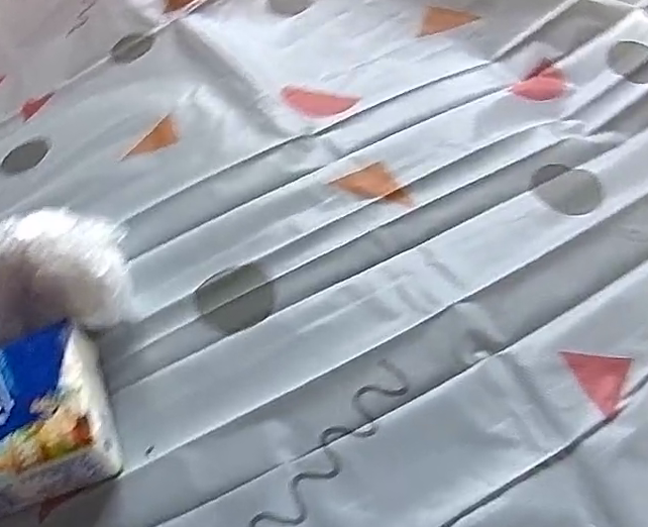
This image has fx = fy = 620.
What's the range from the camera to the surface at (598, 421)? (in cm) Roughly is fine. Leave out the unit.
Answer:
18
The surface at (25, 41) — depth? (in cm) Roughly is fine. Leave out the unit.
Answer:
40
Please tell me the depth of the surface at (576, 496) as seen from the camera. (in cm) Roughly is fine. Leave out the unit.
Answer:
16
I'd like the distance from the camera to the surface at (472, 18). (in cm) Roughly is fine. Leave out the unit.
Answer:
31
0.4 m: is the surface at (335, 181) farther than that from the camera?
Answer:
No
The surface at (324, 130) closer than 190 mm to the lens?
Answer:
No
